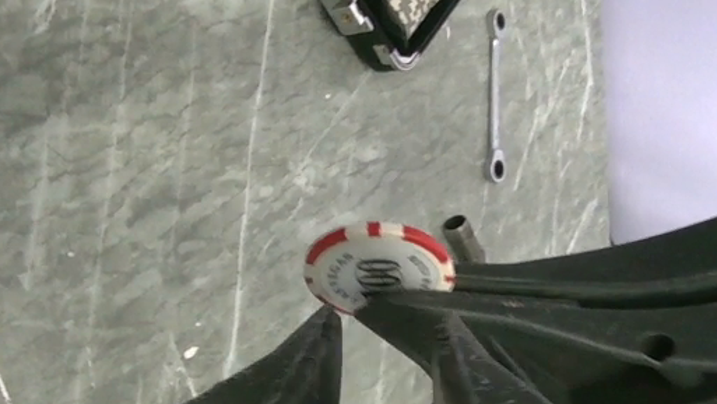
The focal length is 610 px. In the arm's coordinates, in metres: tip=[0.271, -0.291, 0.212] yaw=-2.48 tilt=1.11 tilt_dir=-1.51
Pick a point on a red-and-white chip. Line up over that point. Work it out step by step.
Red-and-white chip: pixel (378, 269)
Going straight down, the gripper lands at: (79, 264)
Error right in the picture ≈ 0.004 m
Error up in the picture ≈ 0.011 m
Picture right, in the arm's axes = (cos(yaw), sin(yaw)) = (cos(-2.48), sin(-2.48)) = (-0.789, -0.614)
Picture up, in the arm's axes = (-sin(yaw), cos(yaw)) = (0.614, -0.789)
Move = error right × picture right + error up × picture up = 0.004 × (-0.789, -0.614) + 0.011 × (0.614, -0.789) = (0.004, -0.011) m
New position = tip + move = (0.271, -0.291) + (0.004, -0.011) = (0.275, -0.302) m
Distance to move = √(0.004² + (-0.011)²) = 0.012 m
Lined up to begin with (within 0.02 m)? 0.012 < 0.02, so yes
